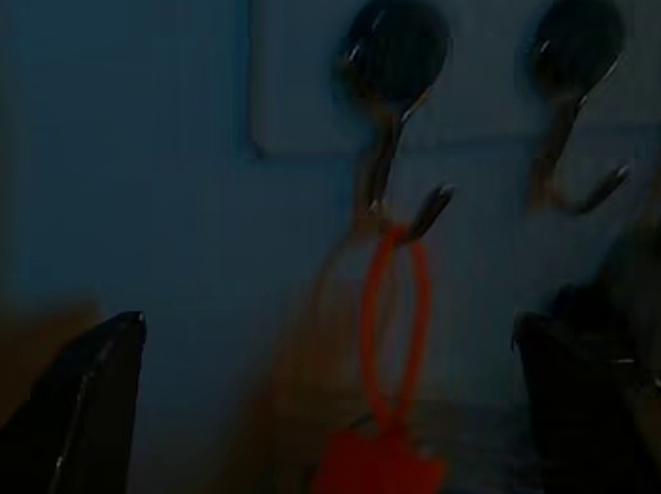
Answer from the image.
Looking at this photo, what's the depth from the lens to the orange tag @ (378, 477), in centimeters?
13.5 cm.
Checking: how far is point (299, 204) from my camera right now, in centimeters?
13.5 cm.
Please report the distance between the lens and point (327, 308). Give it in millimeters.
146 mm.
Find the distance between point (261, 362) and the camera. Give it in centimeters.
14.5 cm.
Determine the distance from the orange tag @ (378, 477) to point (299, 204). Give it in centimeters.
5.1 cm.
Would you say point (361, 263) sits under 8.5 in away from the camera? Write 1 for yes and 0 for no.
1
